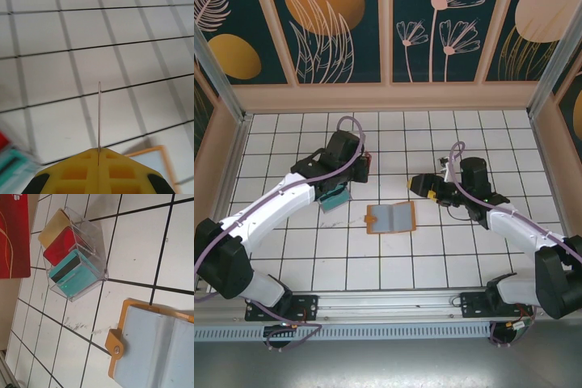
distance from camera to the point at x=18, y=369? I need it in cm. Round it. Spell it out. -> fifty-nine centimetres
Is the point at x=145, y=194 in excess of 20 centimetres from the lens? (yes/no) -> yes
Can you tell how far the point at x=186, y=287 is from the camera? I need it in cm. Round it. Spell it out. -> twenty-three centimetres
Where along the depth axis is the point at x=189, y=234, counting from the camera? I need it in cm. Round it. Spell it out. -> twenty-four centimetres
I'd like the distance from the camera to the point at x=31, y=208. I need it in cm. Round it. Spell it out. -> seventy-one centimetres
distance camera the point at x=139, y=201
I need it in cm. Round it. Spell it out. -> thirty-one centimetres
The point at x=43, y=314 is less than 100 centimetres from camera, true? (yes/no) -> yes
